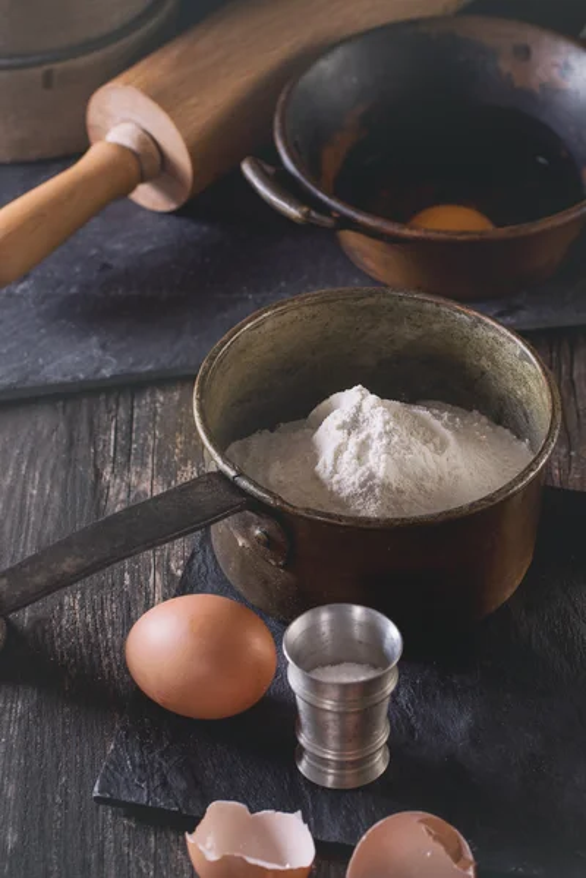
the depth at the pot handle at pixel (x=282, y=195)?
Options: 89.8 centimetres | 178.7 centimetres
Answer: 89.8 centimetres
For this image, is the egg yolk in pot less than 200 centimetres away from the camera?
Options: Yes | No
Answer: Yes
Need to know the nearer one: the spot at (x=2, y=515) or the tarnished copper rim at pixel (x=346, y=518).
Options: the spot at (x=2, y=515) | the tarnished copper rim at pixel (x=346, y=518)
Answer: the tarnished copper rim at pixel (x=346, y=518)
